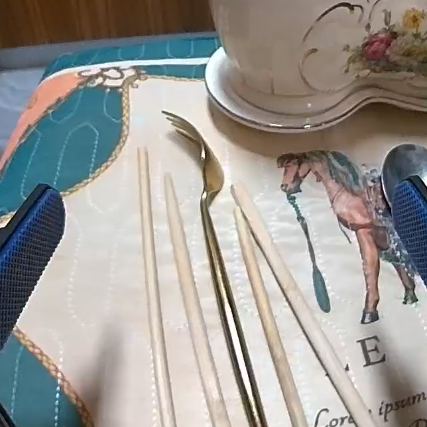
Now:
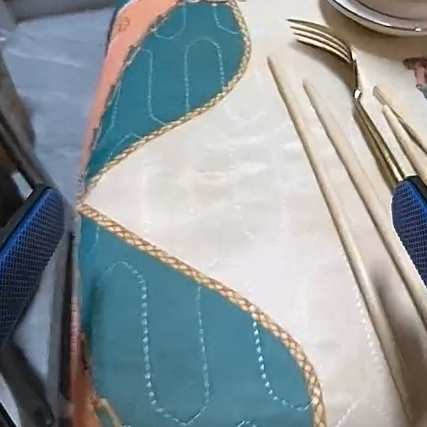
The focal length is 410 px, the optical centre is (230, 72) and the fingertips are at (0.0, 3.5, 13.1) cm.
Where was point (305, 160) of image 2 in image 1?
[141, 254]
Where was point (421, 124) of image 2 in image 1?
[270, 230]
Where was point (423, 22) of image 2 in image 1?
[300, 118]
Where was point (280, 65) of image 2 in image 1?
[148, 157]
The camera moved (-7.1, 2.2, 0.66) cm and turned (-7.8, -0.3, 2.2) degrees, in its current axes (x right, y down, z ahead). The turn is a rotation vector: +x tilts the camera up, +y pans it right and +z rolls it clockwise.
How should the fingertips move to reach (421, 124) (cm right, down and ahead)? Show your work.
In image 1: (270, 230)
Lens distortion: too large to triangulate
Estimated depth ~ 18.7 cm
Right of the camera ~ 9.5 cm
Down from the camera ~ 2.6 cm
From the fingertips = (right, down, depth) - fingertips = (9.5, 2.6, 18.7) - (0.0, 3.5, 13.1) = (9.5, -0.9, 5.6) cm
Between the fingers? no
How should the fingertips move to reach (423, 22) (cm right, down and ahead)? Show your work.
In image 1: (300, 118)
Lens distortion: too large to triangulate
Estimated depth ~ 21.6 cm
Right of the camera ~ 11.1 cm
Down from the camera ~ -2.9 cm
From the fingertips = (right, down, depth) - fingertips = (11.1, -2.9, 21.6) - (0.0, 3.5, 13.1) = (11.1, -6.4, 8.5) cm
Between the fingers? no
